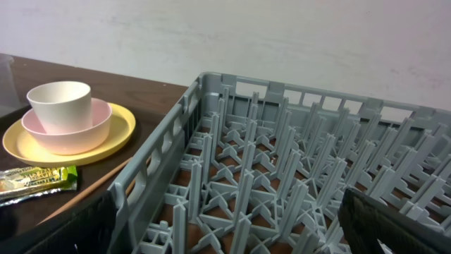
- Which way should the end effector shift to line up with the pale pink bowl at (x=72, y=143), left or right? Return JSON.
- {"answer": "left"}
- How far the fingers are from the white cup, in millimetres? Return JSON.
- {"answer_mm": 303}
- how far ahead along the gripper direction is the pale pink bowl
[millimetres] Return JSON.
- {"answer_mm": 211}
